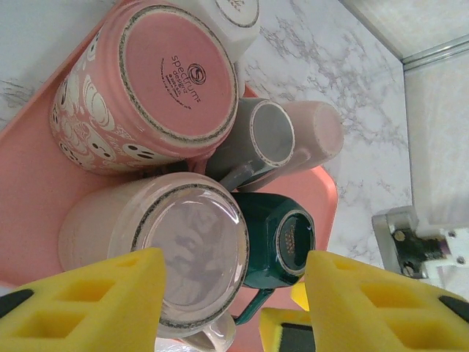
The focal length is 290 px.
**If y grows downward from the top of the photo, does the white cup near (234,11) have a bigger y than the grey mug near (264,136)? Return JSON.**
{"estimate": "no"}

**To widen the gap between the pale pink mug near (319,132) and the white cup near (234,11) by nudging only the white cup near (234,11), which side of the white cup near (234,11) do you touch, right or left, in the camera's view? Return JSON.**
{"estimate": "right"}

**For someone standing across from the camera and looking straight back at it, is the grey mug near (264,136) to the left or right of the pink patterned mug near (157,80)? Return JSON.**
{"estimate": "left"}

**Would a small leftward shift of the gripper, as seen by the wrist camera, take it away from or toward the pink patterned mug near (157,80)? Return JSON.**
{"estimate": "toward"}

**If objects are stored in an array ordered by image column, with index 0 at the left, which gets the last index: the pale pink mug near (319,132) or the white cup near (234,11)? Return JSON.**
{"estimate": "the pale pink mug"}

